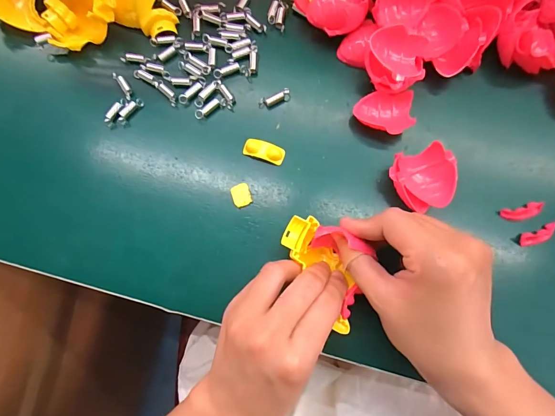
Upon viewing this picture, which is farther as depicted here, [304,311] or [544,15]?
[544,15]

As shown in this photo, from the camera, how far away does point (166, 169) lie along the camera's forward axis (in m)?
0.275

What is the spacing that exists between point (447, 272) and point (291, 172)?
0.139m

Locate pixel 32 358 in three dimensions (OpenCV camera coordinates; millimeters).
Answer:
(-277, 170, 382)

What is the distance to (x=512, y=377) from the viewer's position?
194mm

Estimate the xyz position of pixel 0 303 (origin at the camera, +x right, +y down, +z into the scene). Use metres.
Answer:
(-0.269, 0.093, 0.328)

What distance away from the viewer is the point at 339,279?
23.5 cm

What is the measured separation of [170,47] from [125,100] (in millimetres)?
61

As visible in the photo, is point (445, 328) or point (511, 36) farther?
point (511, 36)

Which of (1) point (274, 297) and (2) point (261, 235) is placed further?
(2) point (261, 235)

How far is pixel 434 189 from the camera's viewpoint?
0.809 feet

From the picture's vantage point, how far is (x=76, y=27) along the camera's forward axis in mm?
300

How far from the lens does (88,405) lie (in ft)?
1.674

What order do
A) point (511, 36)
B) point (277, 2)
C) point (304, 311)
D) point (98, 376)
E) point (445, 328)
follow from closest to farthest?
point (445, 328) < point (304, 311) < point (511, 36) < point (277, 2) < point (98, 376)

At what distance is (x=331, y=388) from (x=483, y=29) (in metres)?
0.339

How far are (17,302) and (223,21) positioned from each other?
346mm

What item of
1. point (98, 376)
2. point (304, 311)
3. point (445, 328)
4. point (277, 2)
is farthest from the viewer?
point (98, 376)

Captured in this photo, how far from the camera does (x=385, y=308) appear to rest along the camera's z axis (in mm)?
201

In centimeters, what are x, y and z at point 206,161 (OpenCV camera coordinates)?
(-5.7, -3.8, 27.6)

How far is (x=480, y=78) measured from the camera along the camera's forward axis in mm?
291

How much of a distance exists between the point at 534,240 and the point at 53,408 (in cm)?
58.2

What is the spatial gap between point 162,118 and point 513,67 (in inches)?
11.62

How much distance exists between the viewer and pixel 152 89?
11.38 inches
